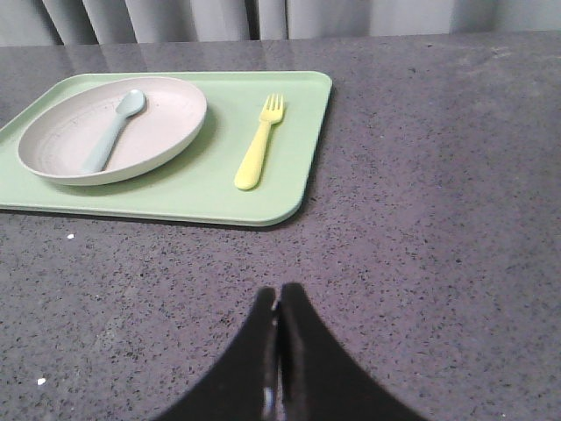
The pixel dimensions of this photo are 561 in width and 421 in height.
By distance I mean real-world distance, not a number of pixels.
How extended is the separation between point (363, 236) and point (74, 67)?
21.40 inches

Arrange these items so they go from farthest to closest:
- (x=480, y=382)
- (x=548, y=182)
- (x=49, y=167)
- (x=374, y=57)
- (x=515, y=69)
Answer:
1. (x=374, y=57)
2. (x=515, y=69)
3. (x=49, y=167)
4. (x=548, y=182)
5. (x=480, y=382)

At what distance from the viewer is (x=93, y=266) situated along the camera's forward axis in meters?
0.345

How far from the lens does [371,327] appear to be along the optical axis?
0.908 feet

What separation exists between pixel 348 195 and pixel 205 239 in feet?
0.419

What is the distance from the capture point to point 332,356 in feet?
0.257

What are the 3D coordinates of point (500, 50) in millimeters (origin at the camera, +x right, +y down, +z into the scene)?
(279, -188, 548)

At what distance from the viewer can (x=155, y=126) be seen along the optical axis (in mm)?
490

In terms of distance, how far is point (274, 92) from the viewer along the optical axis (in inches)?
20.78

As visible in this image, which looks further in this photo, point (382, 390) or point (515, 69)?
point (515, 69)

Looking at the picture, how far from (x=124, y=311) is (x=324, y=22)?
514mm

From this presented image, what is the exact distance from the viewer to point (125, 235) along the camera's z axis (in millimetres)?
368

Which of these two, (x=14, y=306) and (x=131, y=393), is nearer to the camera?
(x=131, y=393)

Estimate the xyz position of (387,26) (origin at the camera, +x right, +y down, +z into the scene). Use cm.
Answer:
(15.8, -25.2, 63.1)

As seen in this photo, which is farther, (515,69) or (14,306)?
(515,69)

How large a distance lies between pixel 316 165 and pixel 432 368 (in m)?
0.213

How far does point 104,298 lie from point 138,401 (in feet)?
0.290

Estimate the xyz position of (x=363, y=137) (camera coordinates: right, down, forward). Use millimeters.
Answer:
(87, -64, 437)

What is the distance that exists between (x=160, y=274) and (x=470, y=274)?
0.224m

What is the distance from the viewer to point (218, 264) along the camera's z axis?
1.088 ft

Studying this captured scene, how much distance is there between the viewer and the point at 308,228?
0.349 m

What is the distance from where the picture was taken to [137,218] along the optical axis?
0.382 m

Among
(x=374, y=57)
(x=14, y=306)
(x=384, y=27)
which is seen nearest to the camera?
(x=14, y=306)
